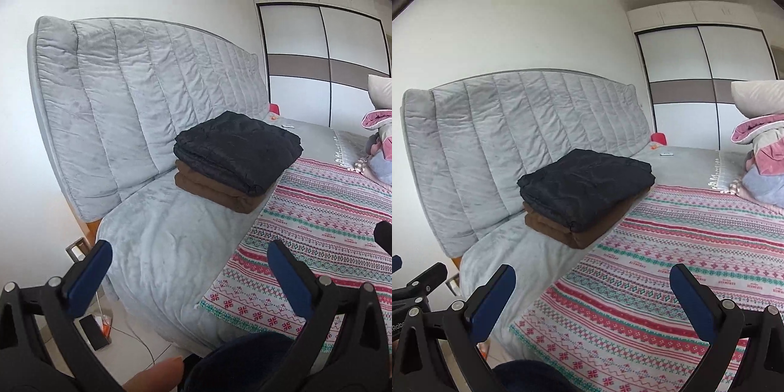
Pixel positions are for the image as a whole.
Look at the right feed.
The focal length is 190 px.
the patterned blanket seen at <683, 257> camera range	42.4cm
camera range to pixel <643, 326>	27.4cm
more distant: pixel <707, 294> or pixel <600, 243>	pixel <600, 243>
measured depth of pixel <473, 323>	5.7cm
farther item, pixel <467, 268> vs pixel <619, 136>	pixel <619, 136>
range to pixel <536, 261>	49.4cm
